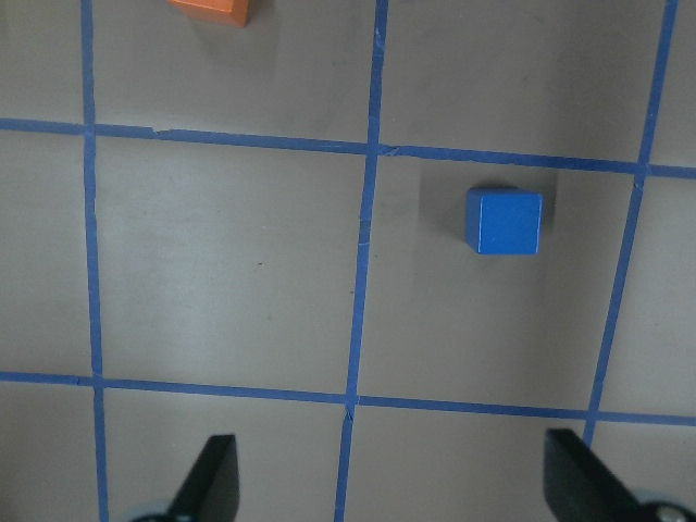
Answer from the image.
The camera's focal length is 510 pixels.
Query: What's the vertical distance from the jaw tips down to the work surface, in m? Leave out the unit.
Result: 0.309
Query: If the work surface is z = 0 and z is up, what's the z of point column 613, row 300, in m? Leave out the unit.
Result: 0.000
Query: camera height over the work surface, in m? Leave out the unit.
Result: 0.452
